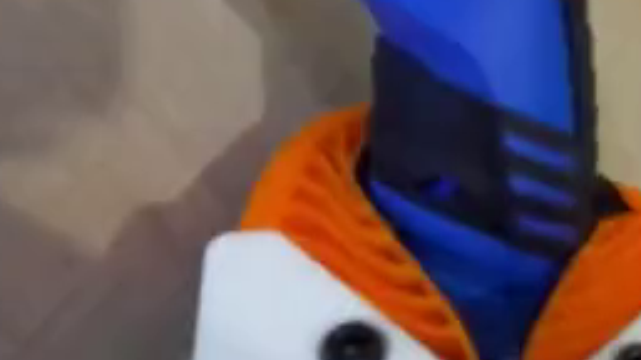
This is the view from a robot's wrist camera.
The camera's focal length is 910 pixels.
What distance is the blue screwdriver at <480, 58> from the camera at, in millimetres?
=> 154 millimetres
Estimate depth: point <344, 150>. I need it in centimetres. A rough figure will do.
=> 18 centimetres
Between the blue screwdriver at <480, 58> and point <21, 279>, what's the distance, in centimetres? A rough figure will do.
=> 9 centimetres
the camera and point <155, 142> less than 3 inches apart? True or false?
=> False
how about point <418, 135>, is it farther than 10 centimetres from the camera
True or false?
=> True
